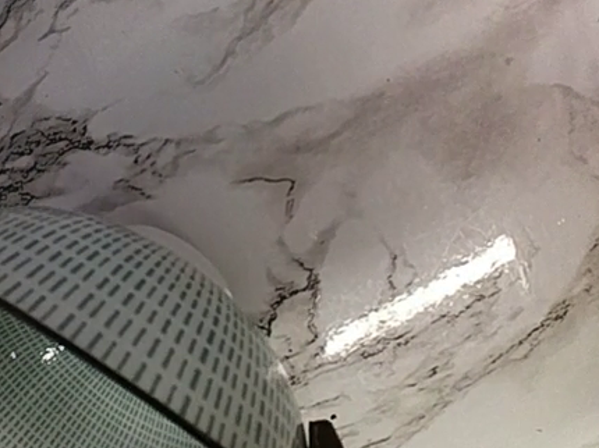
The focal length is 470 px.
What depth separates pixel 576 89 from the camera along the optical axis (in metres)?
0.11

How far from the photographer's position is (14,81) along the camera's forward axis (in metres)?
0.12

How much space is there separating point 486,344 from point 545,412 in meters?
0.04

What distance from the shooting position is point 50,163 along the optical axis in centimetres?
13.0

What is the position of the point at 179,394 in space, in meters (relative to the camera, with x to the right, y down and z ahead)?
(-0.016, 0.023, 0.059)

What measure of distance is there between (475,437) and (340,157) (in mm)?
111

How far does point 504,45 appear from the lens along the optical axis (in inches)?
4.35

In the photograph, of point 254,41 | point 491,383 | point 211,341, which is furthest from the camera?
point 491,383

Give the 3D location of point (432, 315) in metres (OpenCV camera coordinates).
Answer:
(0.040, 0.027, 0.136)

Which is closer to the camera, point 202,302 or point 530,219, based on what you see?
point 202,302

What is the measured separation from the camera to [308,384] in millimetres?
146

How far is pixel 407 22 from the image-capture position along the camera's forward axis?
0.11m

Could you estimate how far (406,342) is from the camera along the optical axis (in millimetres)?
139

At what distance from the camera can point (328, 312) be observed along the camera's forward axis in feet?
0.45

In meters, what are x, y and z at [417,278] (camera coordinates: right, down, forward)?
(0.034, 0.016, 0.132)

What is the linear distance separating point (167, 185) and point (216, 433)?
0.08 meters

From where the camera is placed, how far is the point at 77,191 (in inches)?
5.20

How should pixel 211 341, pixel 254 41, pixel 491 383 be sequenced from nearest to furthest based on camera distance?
pixel 211 341
pixel 254 41
pixel 491 383

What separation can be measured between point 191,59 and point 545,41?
3.80 inches

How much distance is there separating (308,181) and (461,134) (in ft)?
0.14

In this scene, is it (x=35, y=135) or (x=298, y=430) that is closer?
(x=298, y=430)

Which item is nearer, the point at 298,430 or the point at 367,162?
the point at 298,430
